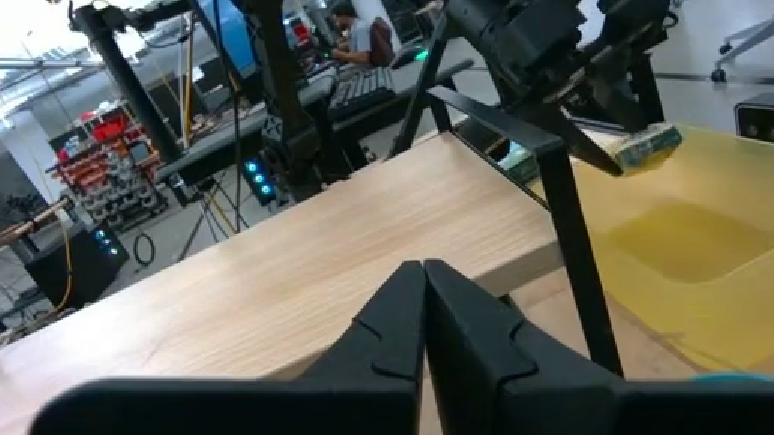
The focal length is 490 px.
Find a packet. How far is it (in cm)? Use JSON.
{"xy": [641, 146], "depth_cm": 37.9}
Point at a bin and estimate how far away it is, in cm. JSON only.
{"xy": [735, 248], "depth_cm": 32.7}
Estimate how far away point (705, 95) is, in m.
2.365
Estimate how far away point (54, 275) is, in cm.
367.9
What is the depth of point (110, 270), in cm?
396.6
